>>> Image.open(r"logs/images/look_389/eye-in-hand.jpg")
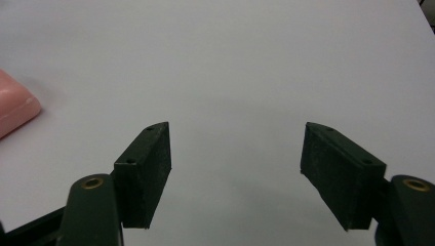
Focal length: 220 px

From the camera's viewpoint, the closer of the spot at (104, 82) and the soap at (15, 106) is the soap at (15, 106).
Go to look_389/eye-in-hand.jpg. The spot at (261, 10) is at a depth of 0.271 m.
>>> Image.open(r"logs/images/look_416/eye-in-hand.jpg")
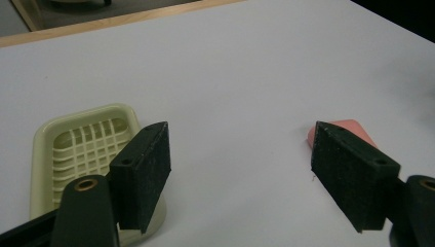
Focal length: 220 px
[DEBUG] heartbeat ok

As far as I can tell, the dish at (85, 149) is 0.201 m from the camera.
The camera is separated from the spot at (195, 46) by 0.341 m.
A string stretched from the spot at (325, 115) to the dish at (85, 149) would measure 0.264 m.
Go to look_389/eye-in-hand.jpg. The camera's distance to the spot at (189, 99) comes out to 0.179 m.
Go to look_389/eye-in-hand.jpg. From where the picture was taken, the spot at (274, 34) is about 0.237 m away.
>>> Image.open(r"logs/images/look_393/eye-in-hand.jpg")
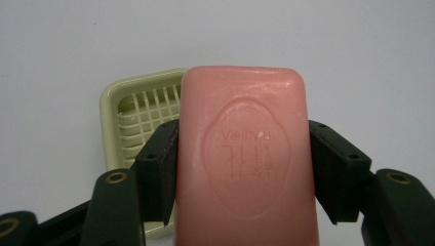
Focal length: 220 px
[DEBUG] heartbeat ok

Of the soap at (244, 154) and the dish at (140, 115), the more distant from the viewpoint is the dish.
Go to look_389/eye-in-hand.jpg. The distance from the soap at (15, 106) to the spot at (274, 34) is 0.233 m.
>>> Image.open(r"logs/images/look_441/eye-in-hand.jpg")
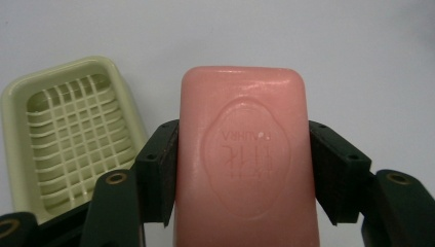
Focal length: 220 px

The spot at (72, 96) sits 0.185 m from the camera.
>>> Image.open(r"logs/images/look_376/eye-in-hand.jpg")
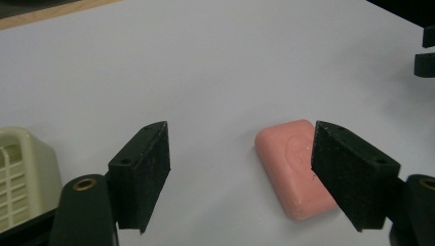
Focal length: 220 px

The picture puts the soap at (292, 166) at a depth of 0.171 m.
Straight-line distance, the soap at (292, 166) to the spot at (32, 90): 0.271 m.
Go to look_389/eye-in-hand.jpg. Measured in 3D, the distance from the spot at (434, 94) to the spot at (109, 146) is 0.250 m.
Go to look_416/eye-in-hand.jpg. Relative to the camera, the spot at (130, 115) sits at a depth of 0.209 m.
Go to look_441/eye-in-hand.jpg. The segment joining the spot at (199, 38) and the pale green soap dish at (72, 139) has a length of 0.155 m.
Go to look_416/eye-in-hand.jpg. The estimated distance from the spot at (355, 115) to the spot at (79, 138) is 0.311 m.
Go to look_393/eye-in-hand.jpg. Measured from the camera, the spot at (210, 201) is 0.075 m away.
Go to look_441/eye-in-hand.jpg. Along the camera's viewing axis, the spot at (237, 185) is 0.076 m out.
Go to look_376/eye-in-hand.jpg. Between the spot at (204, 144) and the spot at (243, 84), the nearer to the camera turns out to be the spot at (204, 144).
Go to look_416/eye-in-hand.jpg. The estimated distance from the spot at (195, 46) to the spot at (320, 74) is 0.190 m.
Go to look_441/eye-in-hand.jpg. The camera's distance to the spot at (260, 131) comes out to 0.081 m.
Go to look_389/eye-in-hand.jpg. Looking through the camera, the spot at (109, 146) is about 0.152 m away.
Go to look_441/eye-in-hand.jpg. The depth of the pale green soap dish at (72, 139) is 0.169 m.
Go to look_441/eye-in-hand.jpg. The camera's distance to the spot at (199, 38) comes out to 0.239 m.
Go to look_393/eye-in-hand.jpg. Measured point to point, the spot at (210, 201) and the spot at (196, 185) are 0.007 m apart.
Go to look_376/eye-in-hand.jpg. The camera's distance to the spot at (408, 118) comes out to 0.242 m.
